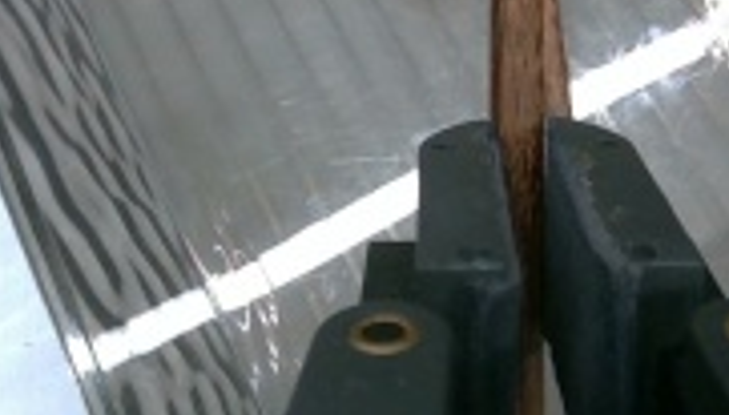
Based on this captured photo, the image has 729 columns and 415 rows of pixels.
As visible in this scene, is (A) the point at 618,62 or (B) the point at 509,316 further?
(A) the point at 618,62

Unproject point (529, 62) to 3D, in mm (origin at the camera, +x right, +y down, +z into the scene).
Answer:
(18, -15, 91)

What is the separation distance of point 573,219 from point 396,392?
2.7cm

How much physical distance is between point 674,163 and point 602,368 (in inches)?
4.63

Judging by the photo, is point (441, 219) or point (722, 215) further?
point (722, 215)

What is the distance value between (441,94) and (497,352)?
12.1 centimetres

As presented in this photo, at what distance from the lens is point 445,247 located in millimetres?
75

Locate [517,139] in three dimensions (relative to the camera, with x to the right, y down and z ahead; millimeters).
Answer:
(17, -7, 93)

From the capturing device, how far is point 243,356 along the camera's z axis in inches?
7.15

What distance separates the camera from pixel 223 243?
0.187 metres

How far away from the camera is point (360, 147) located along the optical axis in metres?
0.188

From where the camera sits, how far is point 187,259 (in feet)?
0.610

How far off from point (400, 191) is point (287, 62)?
0.039 metres

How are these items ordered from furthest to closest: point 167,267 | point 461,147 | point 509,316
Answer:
point 167,267, point 461,147, point 509,316

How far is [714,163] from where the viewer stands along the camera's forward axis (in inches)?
7.00

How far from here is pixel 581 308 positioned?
7.9cm

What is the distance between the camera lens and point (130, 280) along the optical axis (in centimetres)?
14.1

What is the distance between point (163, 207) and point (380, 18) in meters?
0.062

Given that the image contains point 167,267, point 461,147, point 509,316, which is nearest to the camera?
point 509,316

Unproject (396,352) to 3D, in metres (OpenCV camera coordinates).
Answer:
(0.003, 0.011, 0.067)

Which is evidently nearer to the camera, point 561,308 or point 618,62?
point 561,308

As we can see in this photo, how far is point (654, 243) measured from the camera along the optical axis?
71 mm

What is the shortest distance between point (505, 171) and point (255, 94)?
109 millimetres
